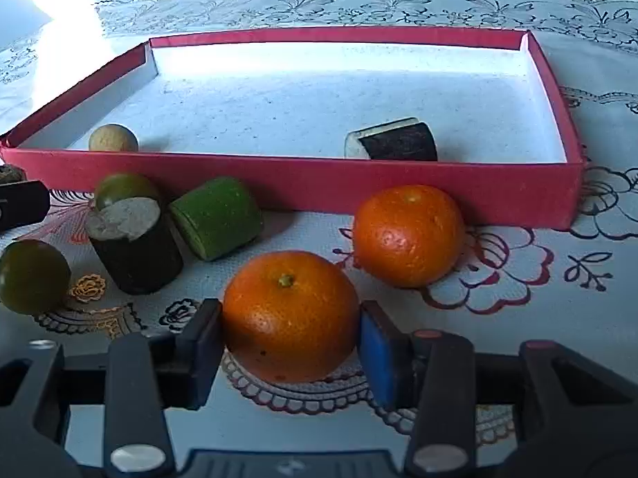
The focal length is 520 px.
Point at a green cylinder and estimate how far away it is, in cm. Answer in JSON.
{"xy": [216, 218], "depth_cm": 21.0}
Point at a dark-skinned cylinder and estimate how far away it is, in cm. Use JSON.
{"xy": [135, 245], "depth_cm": 19.9}
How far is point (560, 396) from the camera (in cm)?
6.5
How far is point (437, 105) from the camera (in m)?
0.319
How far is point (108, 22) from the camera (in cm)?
68.1
